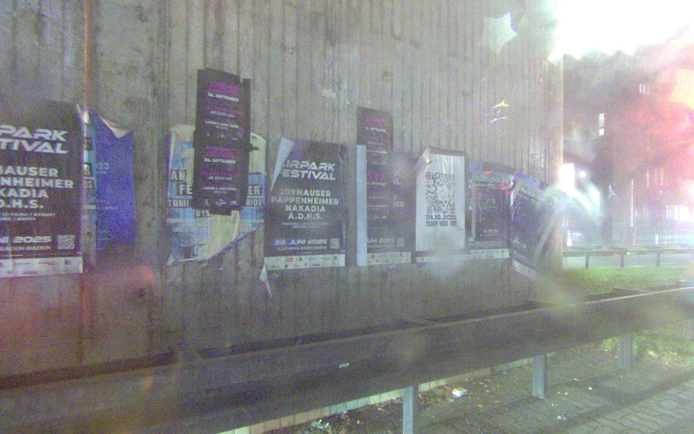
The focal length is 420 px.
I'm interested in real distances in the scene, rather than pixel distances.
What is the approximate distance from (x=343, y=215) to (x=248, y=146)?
0.81 m

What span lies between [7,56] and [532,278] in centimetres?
414

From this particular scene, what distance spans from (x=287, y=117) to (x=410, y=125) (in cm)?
108

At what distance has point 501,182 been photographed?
3879mm

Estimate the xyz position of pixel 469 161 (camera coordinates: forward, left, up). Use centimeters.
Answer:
(368, -109, 47)

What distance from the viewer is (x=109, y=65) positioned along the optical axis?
2302mm

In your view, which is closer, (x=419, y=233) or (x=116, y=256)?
(x=116, y=256)

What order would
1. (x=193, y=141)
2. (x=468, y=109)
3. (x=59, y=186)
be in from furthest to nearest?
(x=468, y=109), (x=193, y=141), (x=59, y=186)

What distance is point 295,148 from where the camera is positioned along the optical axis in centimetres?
287

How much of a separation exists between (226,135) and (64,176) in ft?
2.83

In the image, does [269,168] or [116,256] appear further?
[269,168]

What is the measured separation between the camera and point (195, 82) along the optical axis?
2493mm

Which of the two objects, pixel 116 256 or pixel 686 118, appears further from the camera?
pixel 686 118

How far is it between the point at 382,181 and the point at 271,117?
3.19 feet

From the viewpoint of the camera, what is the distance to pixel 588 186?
4369 centimetres

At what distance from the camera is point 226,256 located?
2.58 m

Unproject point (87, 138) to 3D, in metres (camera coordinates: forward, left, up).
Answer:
(2.27, 1.38, 0.40)

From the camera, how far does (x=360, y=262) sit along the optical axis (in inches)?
118

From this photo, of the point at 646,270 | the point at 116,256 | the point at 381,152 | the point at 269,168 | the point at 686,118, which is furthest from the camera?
the point at 686,118

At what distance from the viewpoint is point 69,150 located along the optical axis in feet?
7.11

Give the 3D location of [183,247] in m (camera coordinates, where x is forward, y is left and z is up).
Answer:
(2.47, 0.95, -0.17)

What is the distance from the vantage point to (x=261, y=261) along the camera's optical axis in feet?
8.85

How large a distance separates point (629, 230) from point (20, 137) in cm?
4264
